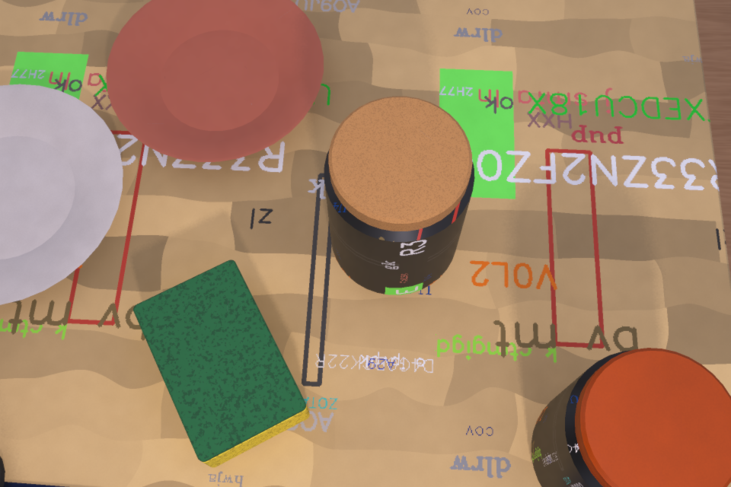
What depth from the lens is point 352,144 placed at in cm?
45.1

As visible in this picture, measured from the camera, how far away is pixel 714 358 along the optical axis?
0.53m

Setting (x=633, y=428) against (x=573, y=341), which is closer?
(x=633, y=428)

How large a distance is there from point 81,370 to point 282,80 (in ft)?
0.84

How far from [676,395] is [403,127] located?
0.674ft

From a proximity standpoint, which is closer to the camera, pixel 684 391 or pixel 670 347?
pixel 684 391

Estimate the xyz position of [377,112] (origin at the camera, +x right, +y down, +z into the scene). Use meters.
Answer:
(0.007, -0.076, 0.458)

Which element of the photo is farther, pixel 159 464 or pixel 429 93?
pixel 429 93

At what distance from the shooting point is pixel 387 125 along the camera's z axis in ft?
1.49

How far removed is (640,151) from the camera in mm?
587

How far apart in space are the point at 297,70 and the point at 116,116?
0.14 meters

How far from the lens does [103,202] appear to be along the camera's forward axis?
0.56 metres

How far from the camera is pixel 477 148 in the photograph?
0.59 meters

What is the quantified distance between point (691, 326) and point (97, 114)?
44.9 cm

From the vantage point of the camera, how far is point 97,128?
1.900 feet

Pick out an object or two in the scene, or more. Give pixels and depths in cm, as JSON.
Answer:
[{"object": "sponge", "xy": [220, 364], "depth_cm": 48.9}]

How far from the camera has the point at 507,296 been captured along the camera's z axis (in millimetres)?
545

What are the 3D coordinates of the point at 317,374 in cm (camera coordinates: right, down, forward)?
(-3.2, 8.7, 52.5)
